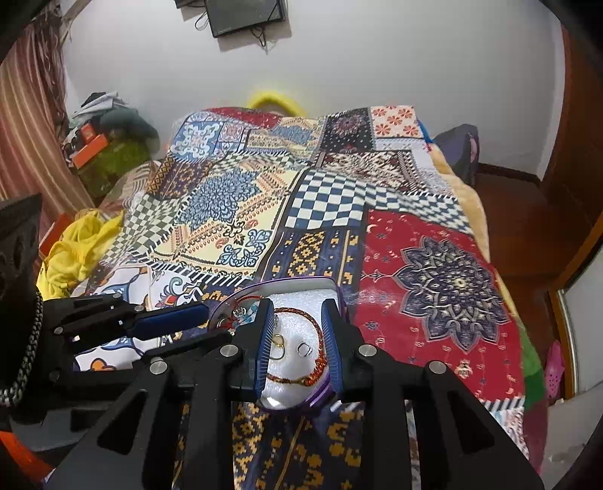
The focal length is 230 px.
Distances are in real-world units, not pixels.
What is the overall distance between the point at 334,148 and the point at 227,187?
339 millimetres

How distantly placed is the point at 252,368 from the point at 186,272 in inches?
7.94

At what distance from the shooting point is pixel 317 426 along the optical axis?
0.385ft

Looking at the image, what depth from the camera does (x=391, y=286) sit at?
0.18m

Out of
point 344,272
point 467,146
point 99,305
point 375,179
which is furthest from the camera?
point 467,146

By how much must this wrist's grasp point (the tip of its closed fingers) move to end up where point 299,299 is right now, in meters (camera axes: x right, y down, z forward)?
(0.003, 0.001, 0.042)

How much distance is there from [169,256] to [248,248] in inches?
4.34

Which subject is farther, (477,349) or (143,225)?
(143,225)

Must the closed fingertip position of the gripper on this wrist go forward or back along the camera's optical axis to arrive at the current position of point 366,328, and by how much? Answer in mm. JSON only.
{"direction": "forward", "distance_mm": 32}

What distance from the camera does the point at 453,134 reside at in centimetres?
94.3

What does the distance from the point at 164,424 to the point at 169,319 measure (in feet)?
0.30

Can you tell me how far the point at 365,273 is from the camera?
0.19m

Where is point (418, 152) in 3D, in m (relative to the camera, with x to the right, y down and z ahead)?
(0.291, -0.228, 0.457)

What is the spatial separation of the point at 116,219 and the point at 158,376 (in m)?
0.71

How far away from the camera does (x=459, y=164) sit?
3.059 ft

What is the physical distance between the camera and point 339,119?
0.60m

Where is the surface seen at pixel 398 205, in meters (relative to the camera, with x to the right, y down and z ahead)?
(0.130, -0.055, 0.267)

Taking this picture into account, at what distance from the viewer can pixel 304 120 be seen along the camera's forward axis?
650 millimetres

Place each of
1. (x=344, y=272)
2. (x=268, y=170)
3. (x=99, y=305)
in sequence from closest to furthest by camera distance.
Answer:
(x=99, y=305)
(x=344, y=272)
(x=268, y=170)

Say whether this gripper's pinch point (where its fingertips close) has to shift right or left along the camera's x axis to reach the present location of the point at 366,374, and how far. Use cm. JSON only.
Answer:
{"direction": "right", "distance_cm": 2.4}

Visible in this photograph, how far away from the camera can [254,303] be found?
7.06 inches

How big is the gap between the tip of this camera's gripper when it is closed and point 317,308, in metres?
0.04

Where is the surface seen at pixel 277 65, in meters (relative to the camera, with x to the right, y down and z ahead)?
(-0.090, -1.003, 0.978)

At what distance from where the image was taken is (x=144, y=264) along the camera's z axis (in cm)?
26.0

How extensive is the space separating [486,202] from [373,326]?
4.671 ft

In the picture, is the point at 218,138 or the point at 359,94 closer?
the point at 218,138

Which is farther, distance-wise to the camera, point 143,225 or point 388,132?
point 388,132
